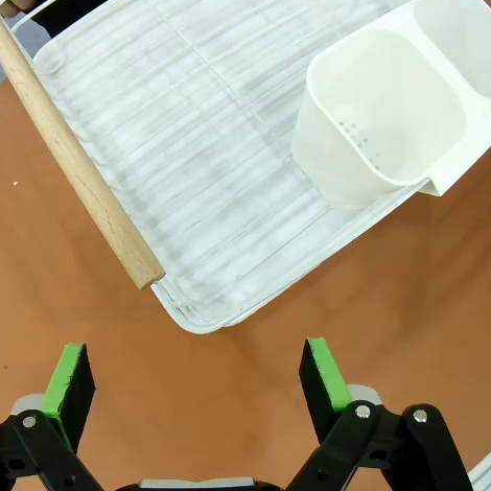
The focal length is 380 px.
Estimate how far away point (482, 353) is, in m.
0.264
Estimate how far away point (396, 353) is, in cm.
27.6
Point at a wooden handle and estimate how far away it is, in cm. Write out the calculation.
Location: (68, 162)
Endpoints: (47, 147), (71, 131)
Apparent size = sqrt((71 - 47)^2 + (147 - 131)^2) = 29 px
Real size: about 1.4 cm
Depth = focal length * real size / apparent size = 380 * 1.4 / 29 = 18.3 cm
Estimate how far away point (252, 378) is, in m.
0.287
